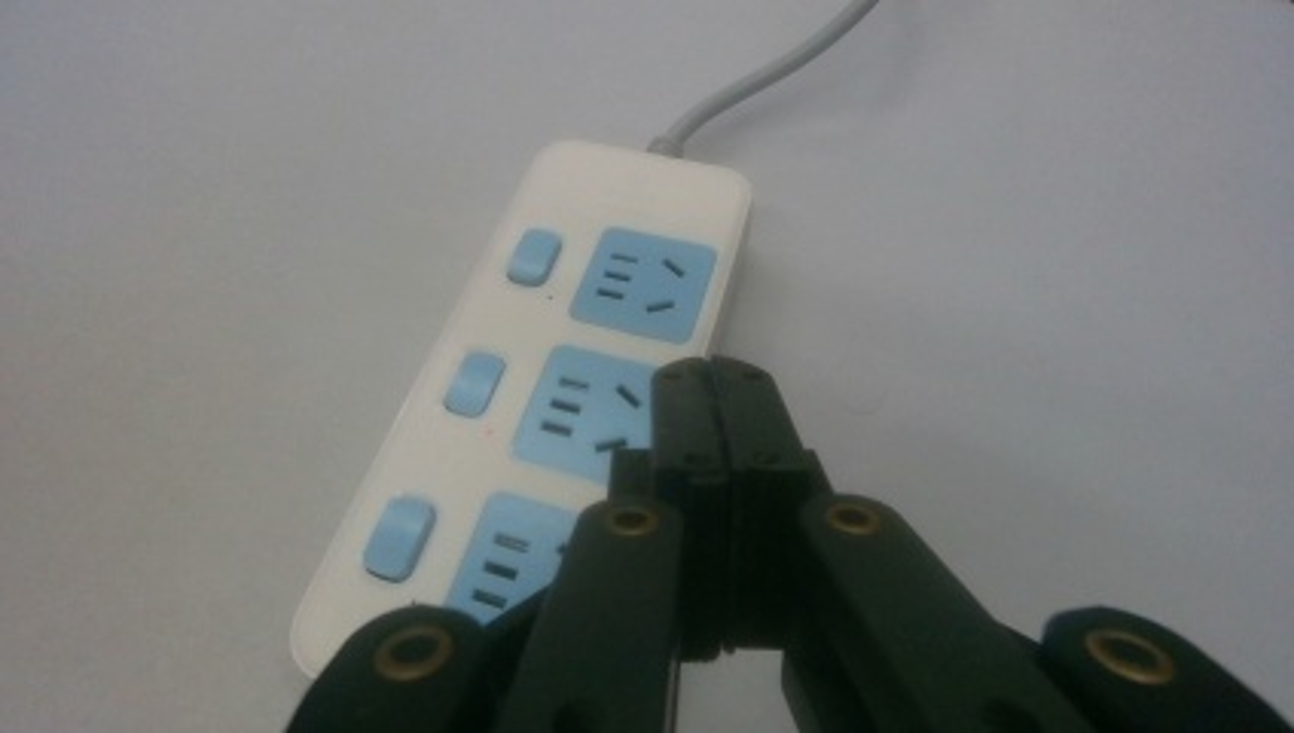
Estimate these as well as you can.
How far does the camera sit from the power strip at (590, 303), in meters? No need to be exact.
0.18
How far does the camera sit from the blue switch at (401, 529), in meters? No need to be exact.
0.15
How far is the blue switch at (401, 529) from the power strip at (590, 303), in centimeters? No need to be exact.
7
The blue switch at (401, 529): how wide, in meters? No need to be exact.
0.01
